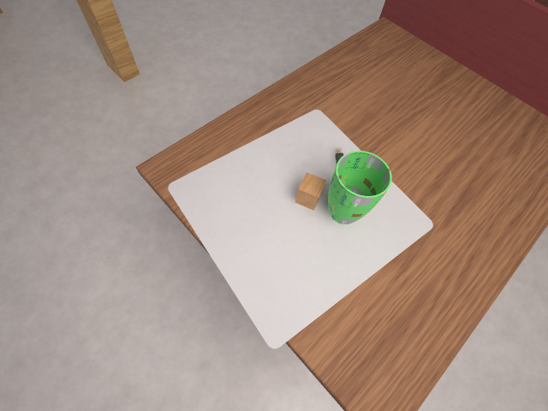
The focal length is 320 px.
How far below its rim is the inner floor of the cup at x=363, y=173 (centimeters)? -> 12 cm
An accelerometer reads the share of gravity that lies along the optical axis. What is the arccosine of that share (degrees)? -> 28°
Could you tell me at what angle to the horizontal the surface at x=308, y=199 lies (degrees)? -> 90°
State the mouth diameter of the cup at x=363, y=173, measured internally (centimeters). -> 8 cm
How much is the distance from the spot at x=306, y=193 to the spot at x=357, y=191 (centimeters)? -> 11 cm
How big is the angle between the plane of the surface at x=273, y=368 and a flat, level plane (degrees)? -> 0°
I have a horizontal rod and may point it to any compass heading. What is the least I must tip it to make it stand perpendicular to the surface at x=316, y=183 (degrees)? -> 90°
